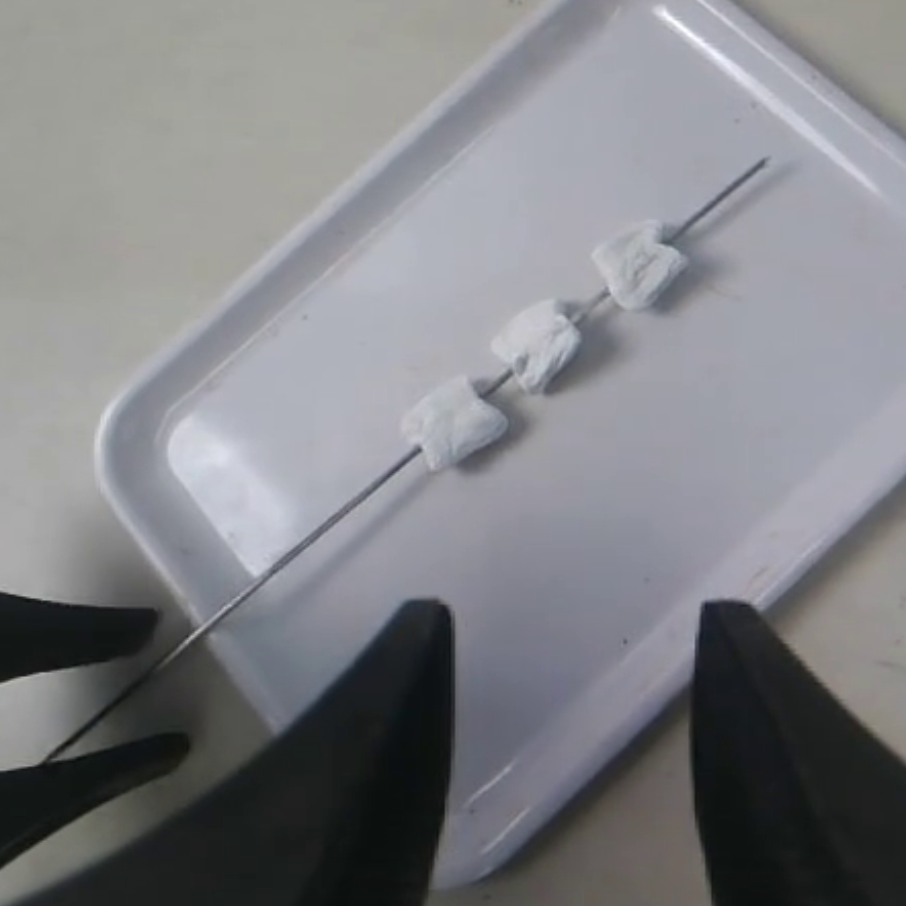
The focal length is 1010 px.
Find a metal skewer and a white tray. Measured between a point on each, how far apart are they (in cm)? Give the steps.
Metal skewer: at (591, 304), depth ≈ 32.4 cm
White tray: at (855, 302), depth ≈ 30.8 cm
Offset across the image ≈ 8.0 cm
Depth offset = 32.4 - 30.8 = 1.6 cm
Distance = sqrt(offset across the image^2 + depth offset^2) = sqrt(8.0^2 + 1.6^2) = 8.2 cm
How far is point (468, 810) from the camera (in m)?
0.295
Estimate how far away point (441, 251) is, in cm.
33.9
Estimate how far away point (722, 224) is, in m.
0.322
